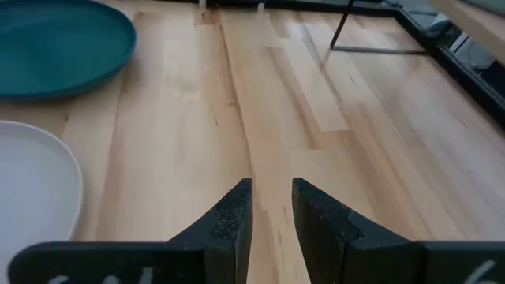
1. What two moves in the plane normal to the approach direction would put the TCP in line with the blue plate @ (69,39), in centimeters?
left by 25.3 cm; up by 6.8 cm
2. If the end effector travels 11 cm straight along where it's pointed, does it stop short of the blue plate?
yes
